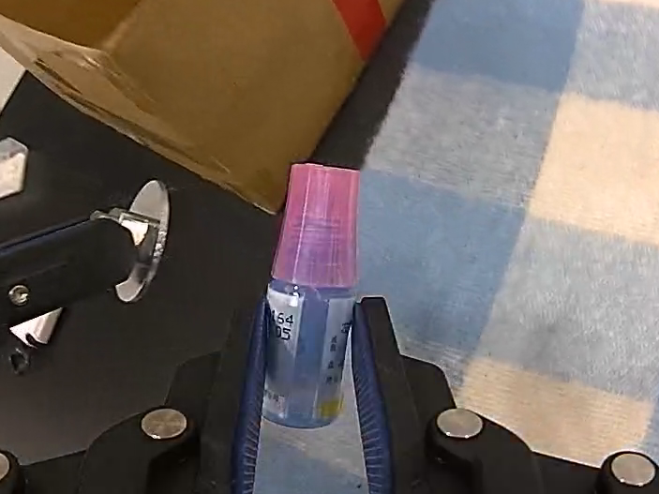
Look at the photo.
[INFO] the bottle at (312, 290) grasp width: 18 mm
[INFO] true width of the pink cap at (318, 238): 15 mm
